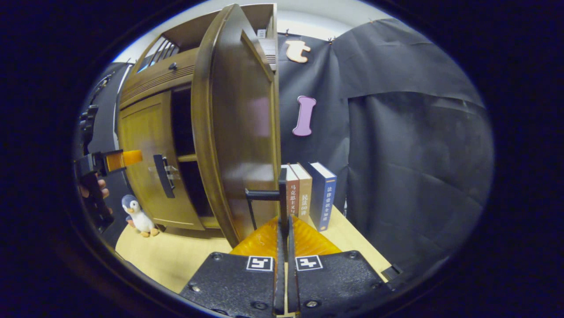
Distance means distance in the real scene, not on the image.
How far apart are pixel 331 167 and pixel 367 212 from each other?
482 mm

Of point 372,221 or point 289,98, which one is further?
point 289,98

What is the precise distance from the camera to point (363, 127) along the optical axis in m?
0.74

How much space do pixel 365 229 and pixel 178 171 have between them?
109.1 centimetres

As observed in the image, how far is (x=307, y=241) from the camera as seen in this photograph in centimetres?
8.9

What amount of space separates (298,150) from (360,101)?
0.59 meters

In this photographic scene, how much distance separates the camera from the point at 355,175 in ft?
2.96

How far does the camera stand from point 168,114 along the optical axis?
0.26 meters

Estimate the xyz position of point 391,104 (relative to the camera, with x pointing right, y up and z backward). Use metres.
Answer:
(0.519, 0.315, -0.471)

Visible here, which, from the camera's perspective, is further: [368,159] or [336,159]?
[336,159]

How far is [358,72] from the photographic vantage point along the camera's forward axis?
1.981 ft

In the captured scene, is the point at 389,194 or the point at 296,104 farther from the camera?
the point at 296,104

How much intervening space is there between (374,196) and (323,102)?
0.80 meters

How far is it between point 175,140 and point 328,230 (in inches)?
25.58

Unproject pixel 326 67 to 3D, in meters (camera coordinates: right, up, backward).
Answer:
(0.342, 0.839, -0.830)

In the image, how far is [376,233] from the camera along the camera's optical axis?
64.4cm

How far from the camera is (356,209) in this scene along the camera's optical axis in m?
0.90

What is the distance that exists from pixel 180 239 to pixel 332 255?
2.182 ft

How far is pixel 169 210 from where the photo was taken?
356mm

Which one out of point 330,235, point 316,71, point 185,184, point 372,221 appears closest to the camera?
point 185,184

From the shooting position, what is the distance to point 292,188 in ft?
1.41

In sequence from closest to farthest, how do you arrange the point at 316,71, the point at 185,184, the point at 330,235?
the point at 185,184 → the point at 330,235 → the point at 316,71

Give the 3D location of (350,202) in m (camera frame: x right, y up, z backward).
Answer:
(0.532, -0.357, -0.976)
